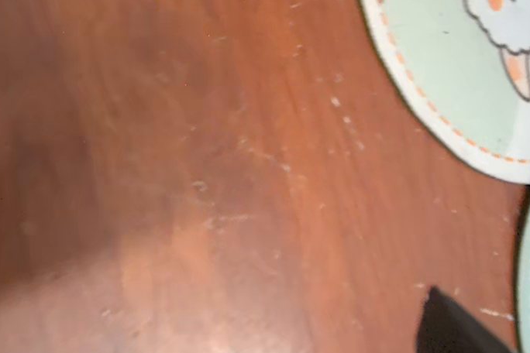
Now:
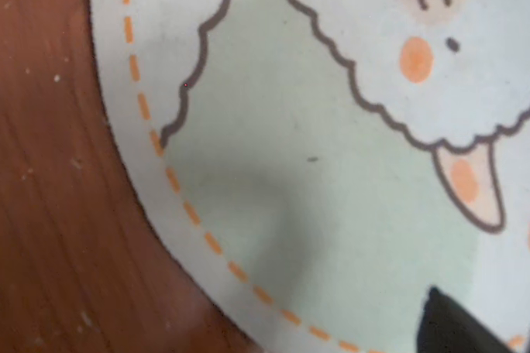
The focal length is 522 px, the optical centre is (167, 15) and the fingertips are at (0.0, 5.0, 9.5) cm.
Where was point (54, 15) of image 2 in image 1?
out of view
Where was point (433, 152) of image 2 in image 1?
[500, 49]
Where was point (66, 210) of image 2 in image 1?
[334, 19]
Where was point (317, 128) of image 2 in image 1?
[448, 17]
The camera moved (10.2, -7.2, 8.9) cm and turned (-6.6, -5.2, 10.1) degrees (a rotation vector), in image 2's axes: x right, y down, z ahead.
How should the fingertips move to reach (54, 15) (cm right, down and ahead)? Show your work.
Same point in image 1: out of view, so can't triangulate
Estimated depth ≈ 11.2 cm
Right of the camera = (x - centre x) · depth / focal length = (54 - 167) · 11.2 / 522 = -2.4 cm
Down from the camera = (y - centre y) · depth / focal length = (15 - 15) · 11.2 / 522 = 0.0 cm
Offset = (right, down, depth) - fingertips = (-2.4, 0.0, 11.2) - (0.0, 5.0, 9.5) = (-2.4, -5.0, 1.7) cm
Between the fingers? no
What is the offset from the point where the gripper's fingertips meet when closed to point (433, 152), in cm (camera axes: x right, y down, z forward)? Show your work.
Same point in image 1: (500, 49)
Lens distortion: small
Without the rotation = (500, 49) rotated by (6.6, 5.2, -10.1) degrees = (568, -78)
Disparity in y = -78 - 152 = -230 px
Pixels from centre = -78 - 15 = -93 px
Depth = (focal length · move down - pixels from centre · move ahead) / disparity = (522 · (-7.2) - (-93) · 8.9) / (-230) = (-3758.4 - (-827.7)) / (-230) = -2930.7 / (-230) = 12.7 cm
Right of the camera ≈ 6.5 cm
Down from the camera ≈ 3.1 cm
Offset = (right, down, depth) - fingertips = (6.5, 3.1, 12.7) - (0.0, 5.0, 9.5) = (6.5, -1.9, 3.2) cm
Between the fingers? no
